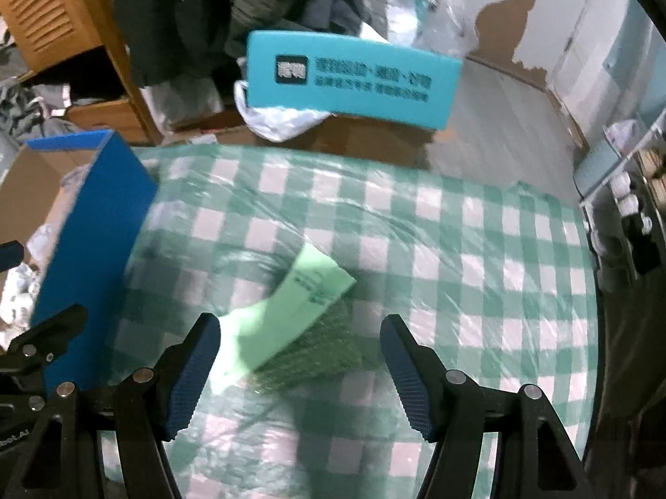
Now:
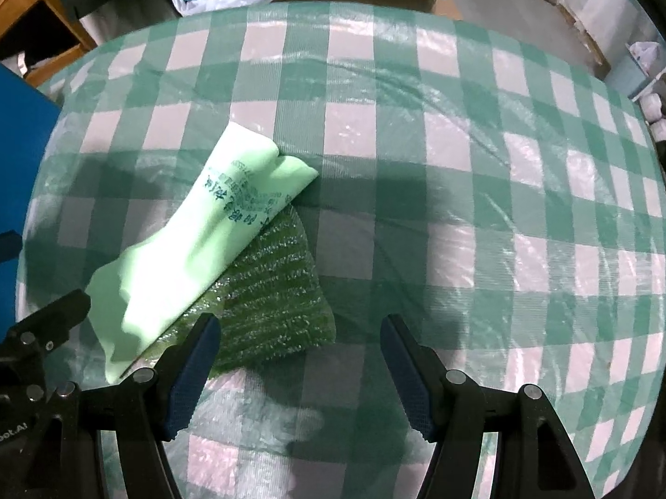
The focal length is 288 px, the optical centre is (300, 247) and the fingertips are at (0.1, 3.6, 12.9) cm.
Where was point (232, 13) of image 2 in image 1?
[305, 158]
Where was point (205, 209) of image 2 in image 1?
[296, 295]
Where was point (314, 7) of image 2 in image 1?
[358, 164]
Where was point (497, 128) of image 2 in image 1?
[457, 251]
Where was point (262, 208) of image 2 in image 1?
[328, 297]
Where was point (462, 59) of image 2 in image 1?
[443, 208]
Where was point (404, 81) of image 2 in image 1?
[405, 224]
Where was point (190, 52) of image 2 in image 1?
[275, 181]
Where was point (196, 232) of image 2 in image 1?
[291, 307]
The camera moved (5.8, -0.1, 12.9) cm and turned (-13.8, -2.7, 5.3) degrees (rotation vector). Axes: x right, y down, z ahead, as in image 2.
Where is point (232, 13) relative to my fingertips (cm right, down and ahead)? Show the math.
Match in image 1: (305, 158)
Lens distortion: too large to triangulate
Estimated depth ≈ 16.1 cm
Right of the camera ≈ -5.2 cm
Down from the camera ≈ -17.8 cm
Offset = (right, down, depth) - fingertips = (-5.2, -17.8, 16.1) - (0.1, 3.6, 12.9) = (-5.3, -21.4, 3.2) cm
If I closed now, would that point be between the fingertips? no
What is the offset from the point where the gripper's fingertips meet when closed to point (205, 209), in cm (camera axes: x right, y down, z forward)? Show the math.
Match in image 1: (296, 295)
Lens distortion: small
Corrected for the turn = (296, 295) rotated by (13.8, 2.7, -5.3) degrees = (311, 225)
Parallax in x = 311 - 205 = 106 px
Pixels from centre = 311 - 300 = 11 px
Depth = (focal length × move right - pixels from centre × move ahead) / parallax = (288 × 5.8 - 11 × 12.9) / 106 = (1670.4 - 141.9) / 106 = 1528.5 / 106 = 14.4 cm
Right of the camera ≈ -5.0 cm
Down from the camera ≈ -2.0 cm
Offset = (right, down, depth) - fingertips = (-5.0, -2.0, 14.4) - (0.1, 3.6, 12.9) = (-5.1, -5.6, 1.5) cm
If I closed now, would that point be between the fingertips? no
